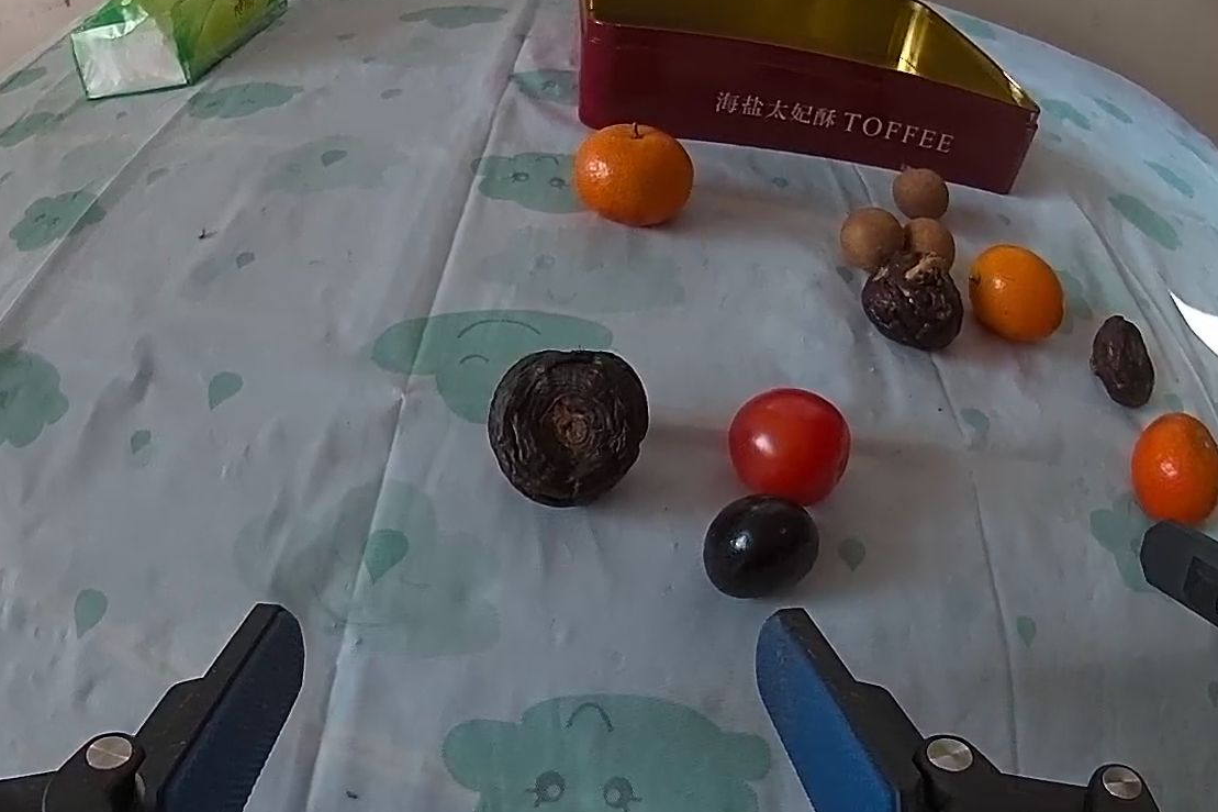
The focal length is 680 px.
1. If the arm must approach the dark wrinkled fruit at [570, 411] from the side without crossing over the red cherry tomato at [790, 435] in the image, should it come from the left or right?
Left
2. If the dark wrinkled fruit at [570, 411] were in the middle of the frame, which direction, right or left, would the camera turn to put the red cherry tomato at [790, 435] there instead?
Right
